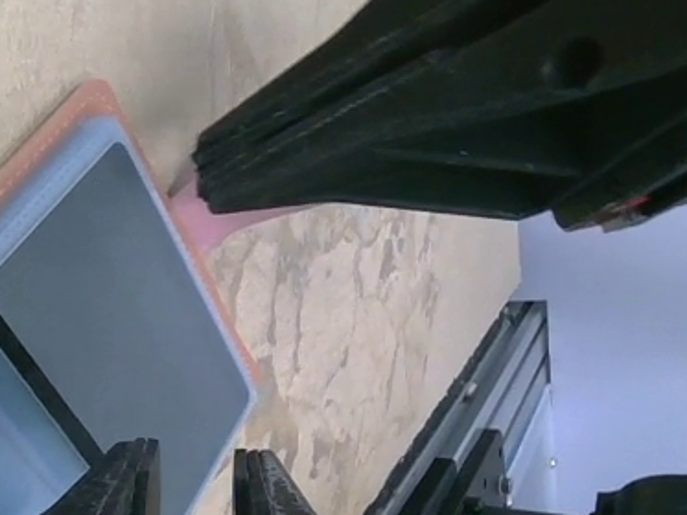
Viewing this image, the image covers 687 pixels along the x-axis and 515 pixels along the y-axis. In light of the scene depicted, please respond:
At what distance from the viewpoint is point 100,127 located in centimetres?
17.1

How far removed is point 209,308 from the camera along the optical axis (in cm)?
20.6

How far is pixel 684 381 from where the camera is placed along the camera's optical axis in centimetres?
66.1

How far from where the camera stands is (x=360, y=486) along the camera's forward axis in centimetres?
33.2

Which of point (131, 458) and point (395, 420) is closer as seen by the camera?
point (131, 458)

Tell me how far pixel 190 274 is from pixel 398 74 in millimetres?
77

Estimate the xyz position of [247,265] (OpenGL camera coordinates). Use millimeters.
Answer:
(-31, -3, -250)

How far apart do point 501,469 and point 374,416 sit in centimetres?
19.5

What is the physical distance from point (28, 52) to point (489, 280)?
1.353ft

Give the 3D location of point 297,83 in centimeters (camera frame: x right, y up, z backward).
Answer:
(-1.0, 3.4, -16.1)

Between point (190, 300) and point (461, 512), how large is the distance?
0.905 ft

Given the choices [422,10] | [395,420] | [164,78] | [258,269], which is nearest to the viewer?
[422,10]

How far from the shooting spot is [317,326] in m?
0.30

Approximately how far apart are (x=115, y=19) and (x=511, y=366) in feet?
1.50

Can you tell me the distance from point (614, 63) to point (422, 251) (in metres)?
0.28

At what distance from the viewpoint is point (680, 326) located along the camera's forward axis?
651 mm

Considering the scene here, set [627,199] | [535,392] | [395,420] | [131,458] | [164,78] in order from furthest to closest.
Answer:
[535,392]
[395,420]
[164,78]
[627,199]
[131,458]

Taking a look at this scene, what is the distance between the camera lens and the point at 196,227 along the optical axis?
22.2 centimetres

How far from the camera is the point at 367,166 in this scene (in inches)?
6.84

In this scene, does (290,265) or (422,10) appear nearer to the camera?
(422,10)

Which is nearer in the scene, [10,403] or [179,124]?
[10,403]

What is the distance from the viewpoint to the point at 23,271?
0.15 metres

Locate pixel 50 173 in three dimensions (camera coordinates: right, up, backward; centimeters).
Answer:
(-6.0, 1.7, -15.7)
